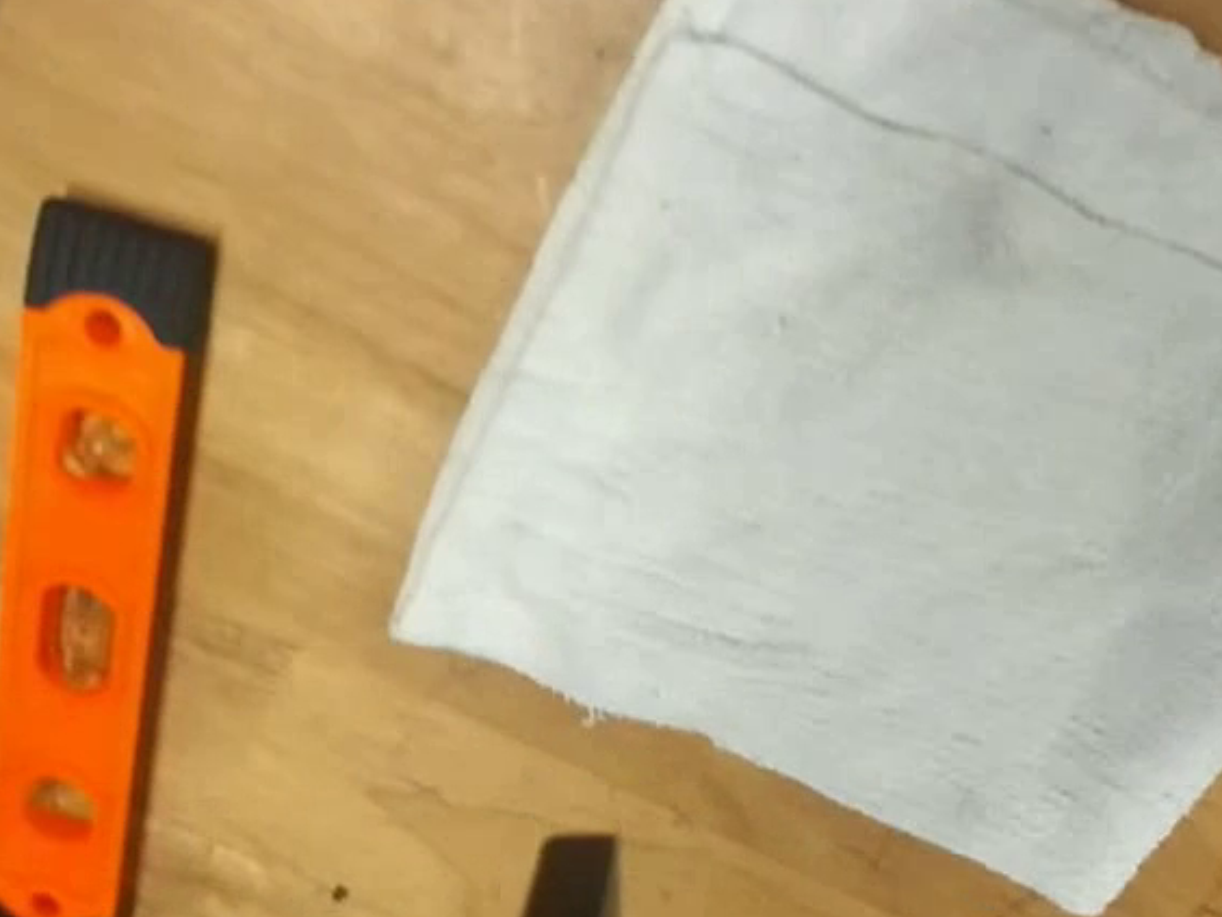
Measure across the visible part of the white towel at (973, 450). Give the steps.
Physical size ≈ 21.1 cm
Opposite edges: (817, 787), (1170, 26)
Apparent size = sqrt((1170 - 817)^2 + (787 - 26)^2) = 839 px
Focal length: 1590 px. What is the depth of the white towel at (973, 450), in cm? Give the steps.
Depth = focal length * physical size / apparent size = 1590 * 21.1 / 839 = 40.0 cm
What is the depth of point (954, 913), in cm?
46.6
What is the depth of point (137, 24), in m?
0.371
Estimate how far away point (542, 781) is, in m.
0.455
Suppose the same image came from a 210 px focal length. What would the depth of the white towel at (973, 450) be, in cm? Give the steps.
Depth = focal length * physical size / apparent size = 210 * 21.1 / 839 = 5.3 cm
